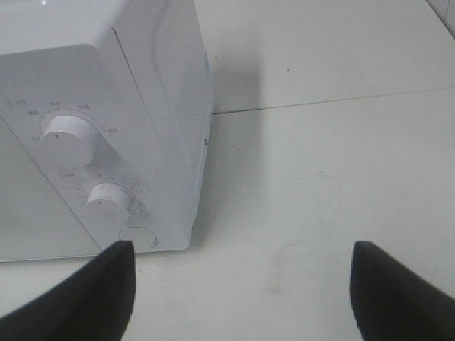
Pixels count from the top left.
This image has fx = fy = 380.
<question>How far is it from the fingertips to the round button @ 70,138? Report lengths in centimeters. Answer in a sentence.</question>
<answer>The Euclidean distance from the gripper fingertips to the round button @ 70,138 is 20 cm.</answer>
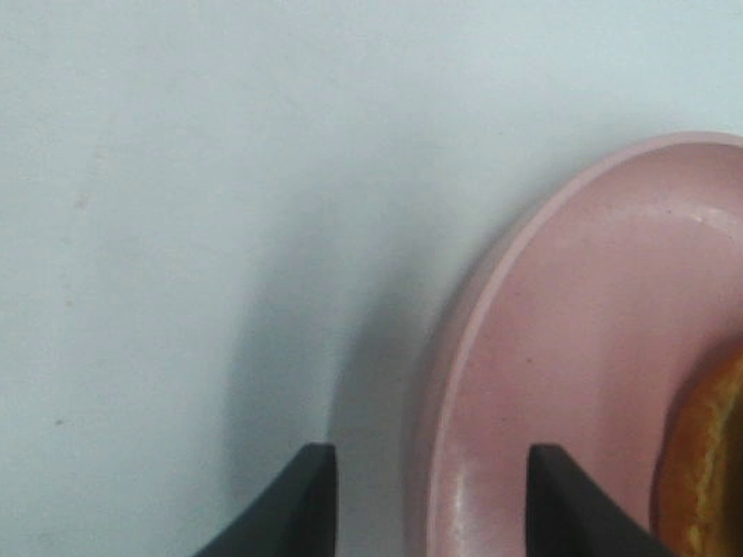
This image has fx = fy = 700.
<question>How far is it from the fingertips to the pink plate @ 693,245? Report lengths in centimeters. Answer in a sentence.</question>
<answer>The Euclidean distance from the gripper fingertips to the pink plate is 14 cm.</answer>
